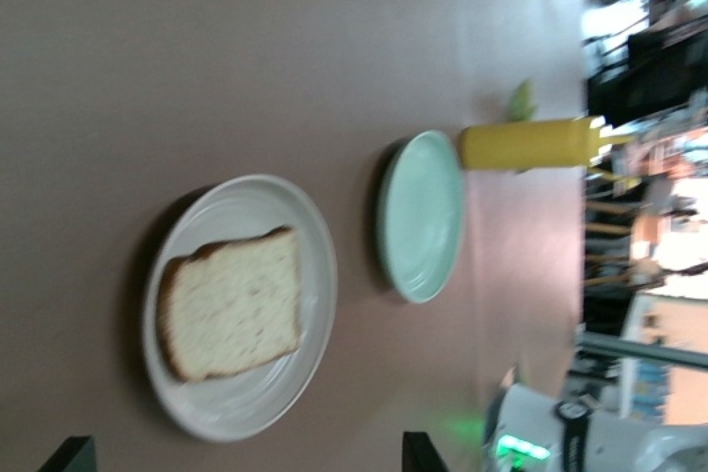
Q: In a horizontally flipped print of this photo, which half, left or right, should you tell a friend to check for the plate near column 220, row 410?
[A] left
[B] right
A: B
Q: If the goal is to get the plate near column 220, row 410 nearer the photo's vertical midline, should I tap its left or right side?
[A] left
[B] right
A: A
